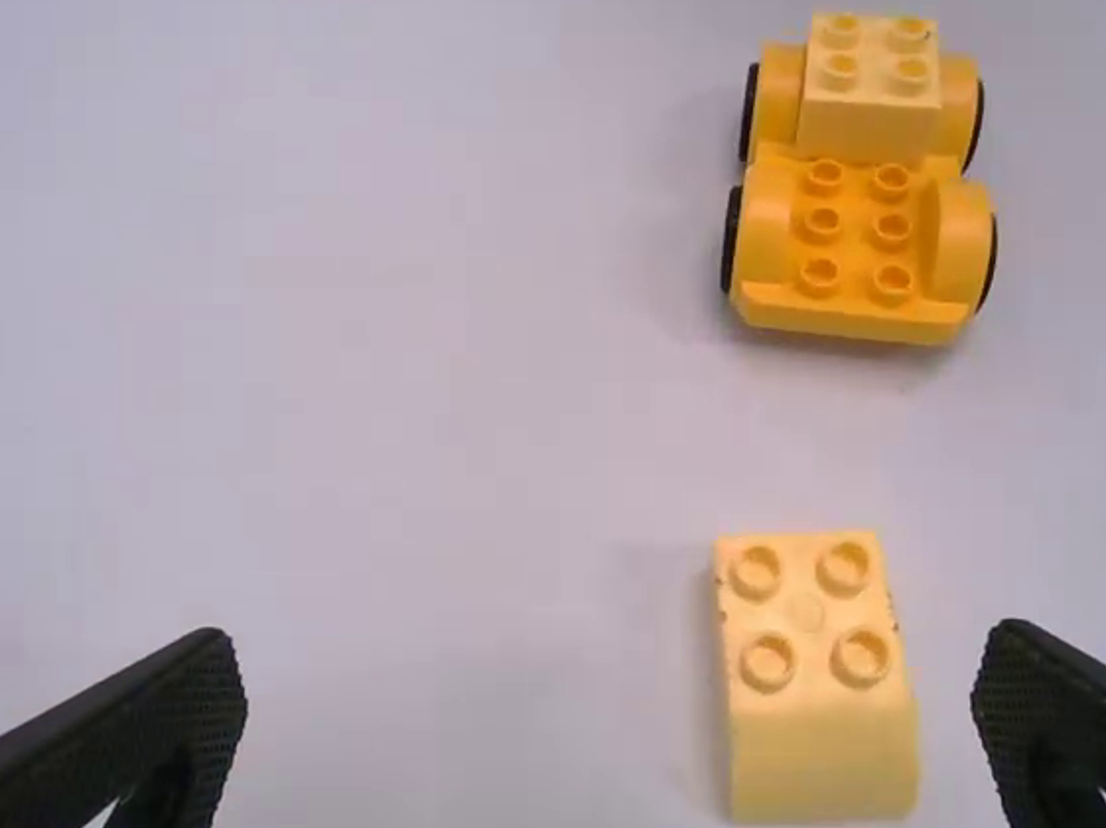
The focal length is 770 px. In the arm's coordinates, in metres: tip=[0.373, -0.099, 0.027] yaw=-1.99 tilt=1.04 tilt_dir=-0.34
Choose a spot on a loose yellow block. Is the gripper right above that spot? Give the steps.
Loose yellow block: pixel (823, 767)
Going straight down, the gripper lands at: (657, 747)
Error right in the picture ≈ 0.029 m
Error up in the picture ≈ -0.006 m
Picture right, in the arm's axes = (cos(yaw), sin(yaw)) = (cos(-1.99), sin(-1.99)) = (-0.407, -0.913)
Picture up, in the arm's axes = (-sin(yaw), cos(yaw)) = (0.913, -0.407)
Move = error right · picture right + error up · picture up = 0.029 · (-0.407, -0.913) + (-0.006) · (0.913, -0.407) = (-0.017, -0.024) m
Target = tip + move = (0.373, -0.099) + (-0.017, -0.024) = (0.356, -0.123) m
Length of the move = √((-0.017)² + (-0.024)²) = 0.029 m
Lined up (within 0.02 m)? 0.029 ≥ 0.02, so no
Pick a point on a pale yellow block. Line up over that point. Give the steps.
Pale yellow block: pixel (868, 125)
Going straight down, the gripper lands at: (657, 747)
Error right in the picture ≈ 0.059 m
Error up in the picture ≈ 0.133 m
Picture right, in the arm's axes = (cos(yaw), sin(yaw)) = (cos(-1.99), sin(-1.99)) = (-0.407, -0.913)
Picture up, in the arm's axes = (-sin(yaw), cos(yaw)) = (0.913, -0.407)
Move = error right · picture right + error up · picture up = 0.059 · (-0.407, -0.913) + 0.133 · (0.913, -0.407) = (0.097, -0.108) m
Target = tip + move = (0.373, -0.099) + (0.097, -0.108) = (0.470, -0.207) m
Length of the move = √(0.097² + (-0.108)²) = 0.145 m
Lined up before the move (within 0.02 m)? 0.145 ≥ 0.02, so no
